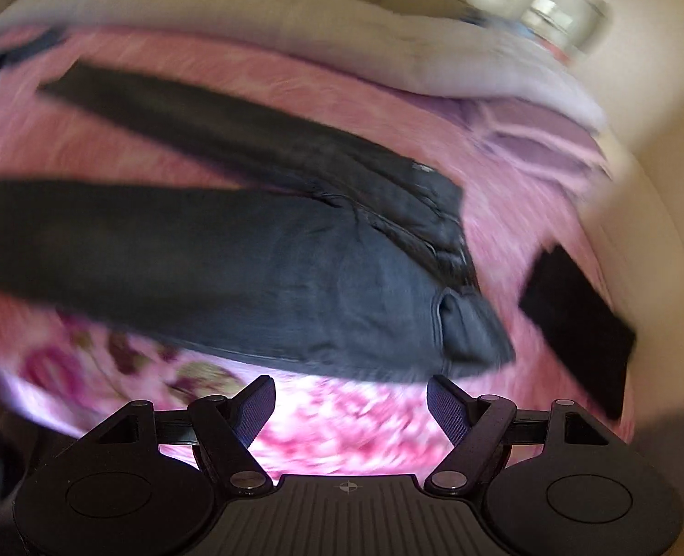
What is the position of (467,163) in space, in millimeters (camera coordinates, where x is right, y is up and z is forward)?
(289, 271, 733)

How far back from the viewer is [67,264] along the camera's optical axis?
0.300 m

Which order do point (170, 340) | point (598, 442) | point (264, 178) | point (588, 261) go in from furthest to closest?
point (588, 261) > point (264, 178) > point (170, 340) > point (598, 442)

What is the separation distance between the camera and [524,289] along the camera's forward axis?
574 millimetres

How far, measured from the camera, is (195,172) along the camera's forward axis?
43.4cm

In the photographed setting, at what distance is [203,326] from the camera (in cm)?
32.8

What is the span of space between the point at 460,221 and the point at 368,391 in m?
0.379

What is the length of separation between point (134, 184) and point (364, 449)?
432 millimetres

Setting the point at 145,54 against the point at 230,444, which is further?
the point at 145,54

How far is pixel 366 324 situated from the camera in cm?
39.0

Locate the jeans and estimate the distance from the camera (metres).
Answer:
(239, 274), 0.374 metres

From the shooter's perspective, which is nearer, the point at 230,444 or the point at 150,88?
the point at 230,444

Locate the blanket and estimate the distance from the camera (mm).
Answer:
(349, 435), 323 mm

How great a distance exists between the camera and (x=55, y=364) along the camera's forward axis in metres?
0.247

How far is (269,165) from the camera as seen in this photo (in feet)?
1.613

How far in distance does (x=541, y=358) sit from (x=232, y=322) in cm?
48.7

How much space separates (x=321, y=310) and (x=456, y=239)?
0.293 m

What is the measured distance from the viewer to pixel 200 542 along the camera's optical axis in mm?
38

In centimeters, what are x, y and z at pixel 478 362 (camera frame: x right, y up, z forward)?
(17.5, -10.6, 40.7)
